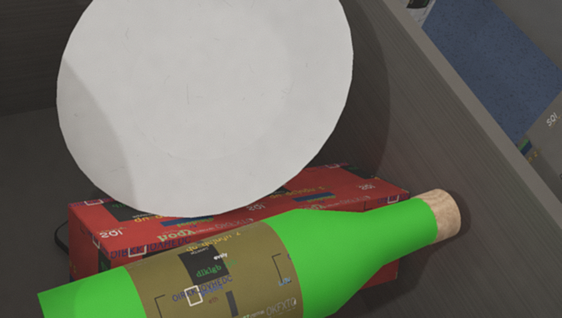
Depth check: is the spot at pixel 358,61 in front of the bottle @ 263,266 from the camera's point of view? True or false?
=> false
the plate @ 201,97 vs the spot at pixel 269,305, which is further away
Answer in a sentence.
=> That would be the plate @ 201,97.
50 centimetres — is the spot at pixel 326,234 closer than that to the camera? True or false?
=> true
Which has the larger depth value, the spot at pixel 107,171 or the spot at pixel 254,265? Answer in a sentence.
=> The spot at pixel 107,171 is deeper.
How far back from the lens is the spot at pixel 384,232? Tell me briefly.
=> Roughly 35.2 centimetres from the viewpoint.
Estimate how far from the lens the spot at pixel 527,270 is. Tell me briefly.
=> Roughly 36.8 centimetres.
